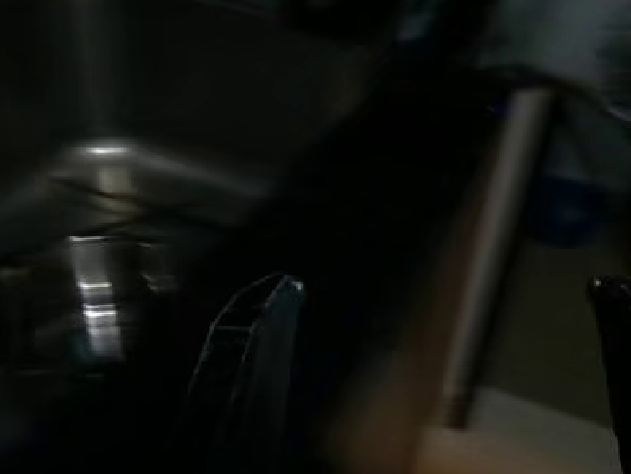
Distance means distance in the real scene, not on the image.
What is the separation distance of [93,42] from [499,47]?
1.551ft

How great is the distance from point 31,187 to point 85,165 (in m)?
0.054

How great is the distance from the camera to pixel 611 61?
0.793ft

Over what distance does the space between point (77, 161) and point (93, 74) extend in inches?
3.53

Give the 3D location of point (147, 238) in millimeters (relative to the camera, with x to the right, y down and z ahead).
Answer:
(-151, 0, 611)

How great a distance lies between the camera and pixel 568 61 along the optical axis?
25.0 centimetres

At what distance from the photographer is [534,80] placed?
0.256m

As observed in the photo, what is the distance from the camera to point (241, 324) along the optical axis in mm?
88

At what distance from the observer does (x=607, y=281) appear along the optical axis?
3.79 inches

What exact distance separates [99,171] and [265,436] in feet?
2.060

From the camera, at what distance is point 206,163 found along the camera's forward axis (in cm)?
66.1

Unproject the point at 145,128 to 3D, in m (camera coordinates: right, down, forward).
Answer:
(-0.167, -0.109, 0.665)

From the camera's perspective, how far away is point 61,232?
2.014 ft

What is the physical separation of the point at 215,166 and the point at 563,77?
45.1cm

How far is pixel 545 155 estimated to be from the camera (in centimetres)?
86.8

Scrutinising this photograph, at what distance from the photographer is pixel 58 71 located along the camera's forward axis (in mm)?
630

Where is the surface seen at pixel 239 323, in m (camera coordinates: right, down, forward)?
(-0.010, 0.011, 0.089)
